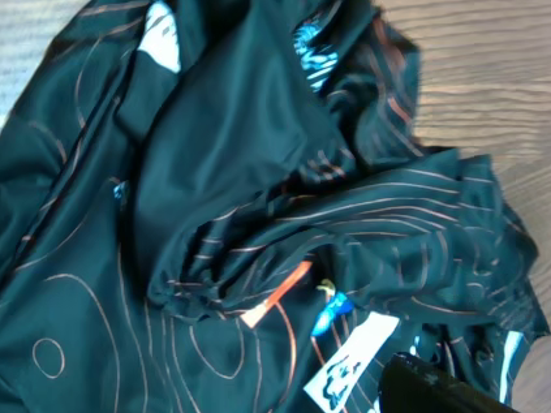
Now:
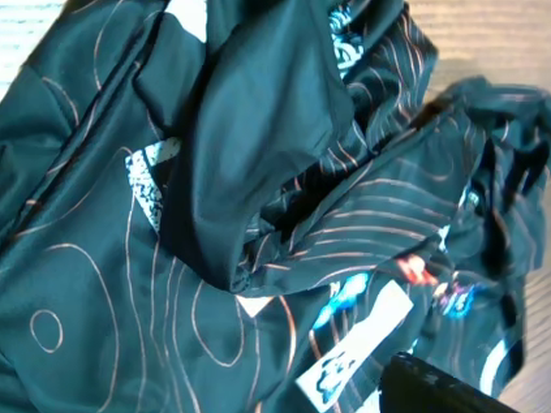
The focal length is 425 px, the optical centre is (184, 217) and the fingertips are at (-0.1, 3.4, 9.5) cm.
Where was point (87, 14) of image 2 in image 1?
[66, 60]
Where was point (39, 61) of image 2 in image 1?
[24, 108]
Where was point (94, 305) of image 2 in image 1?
[92, 330]
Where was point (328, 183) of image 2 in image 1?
[312, 192]
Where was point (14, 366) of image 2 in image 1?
[19, 395]
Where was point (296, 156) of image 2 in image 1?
[263, 169]
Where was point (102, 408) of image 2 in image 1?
out of view
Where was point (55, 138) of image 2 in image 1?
[45, 177]
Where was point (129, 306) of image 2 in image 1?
[127, 328]
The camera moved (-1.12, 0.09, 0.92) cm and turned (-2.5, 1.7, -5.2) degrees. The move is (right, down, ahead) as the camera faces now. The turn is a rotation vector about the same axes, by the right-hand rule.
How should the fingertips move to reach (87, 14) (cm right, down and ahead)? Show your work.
Same point in image 1: (66, 60)
Lens distortion: small
Without the rotation = (66, 60) rotated by (2.5, -1.7, 5.2) degrees = (66, 26)
Parallax in x = 66 − 87 = -21 px
Pixels from centre = 66 − 184 = -118 px
Depth = (focal length × move right − pixels from centre × move ahead) / parallax = (425 × (-1.12) − (-118) × 0.92) / (-21) = (-476 − (-108.56)) / (-21) = -367.44 / (-21) = 17.5 cm
Right of the camera = (x − centre x) × depth / focal length = (87 − 184) × 17.5 / 425 = -4.0 cm
Down from the camera = (y − centre y) × depth / focal length = (14 − 217) × 17.5 / 425 = -8.4 cm
Offset = (right, down, depth) − fingertips = (-4.0, -8.4, 17.5) − (-0.1, 3.4, 9.5) = (-3.9, -11.8, 8.0) cm
Is that point where the fingertips would close? no
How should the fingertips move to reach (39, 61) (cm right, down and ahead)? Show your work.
Same point in image 1: (24, 108)
Lens distortion: small
Without the rotation = (24, 108) rotated by (2.5, -1.7, 5.2) degrees = (19, 72)
Parallax in x = 19 − 39 = -20 px
Pixels from centre = 19 − 184 = -165 px
Depth = (focal length × move right − pixels from centre × move ahead) / parallax = (425 × (-1.12) − (-165) × 0.92) / (-20) = (-476 − (-151.8)) / (-20) = -324.2 / (-20) = 16.2 cm
Right of the camera = (x − centre x) × depth / focal length = (39 − 184) × 16.2 / 425 = -5.5 cm
Down from the camera = (y − centre y) × depth / focal length = (61 − 217) × 16.2 / 425 = -5.9 cm
Offset = (right, down, depth) − fingertips = (-5.5, -5.9, 16.2) − (-0.1, 3.4, 9.5) = (-5.4, -9.3, 6.7) cm
Is that point where the fingertips would close? no
